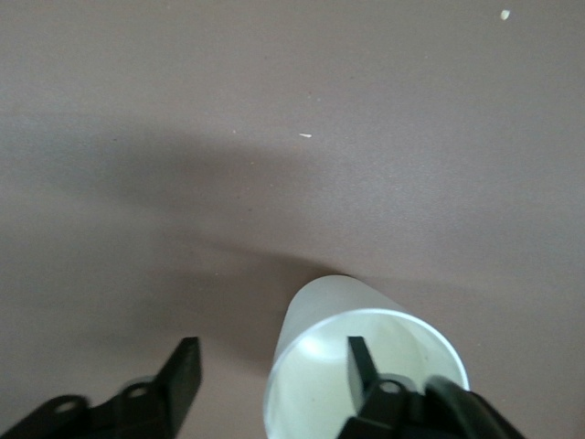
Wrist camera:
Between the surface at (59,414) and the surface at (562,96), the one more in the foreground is the surface at (59,414).
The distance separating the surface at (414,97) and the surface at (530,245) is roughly 11.2 cm.
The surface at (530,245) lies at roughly 20.9 cm from the camera.
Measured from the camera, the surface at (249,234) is 20.1 cm away.
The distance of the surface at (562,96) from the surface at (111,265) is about 27.4 cm.
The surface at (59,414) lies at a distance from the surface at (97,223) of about 12.0 cm.
